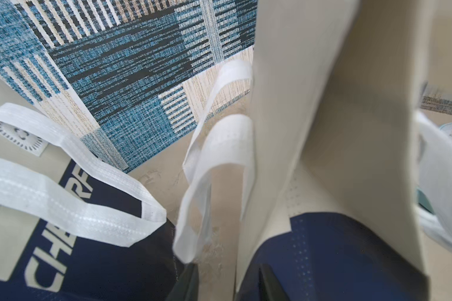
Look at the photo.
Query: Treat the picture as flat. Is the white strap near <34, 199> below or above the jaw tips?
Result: above
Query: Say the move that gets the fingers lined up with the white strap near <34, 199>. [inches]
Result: left: 3.9 / up: 1.1
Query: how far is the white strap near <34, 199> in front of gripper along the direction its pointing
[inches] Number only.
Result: 0.8
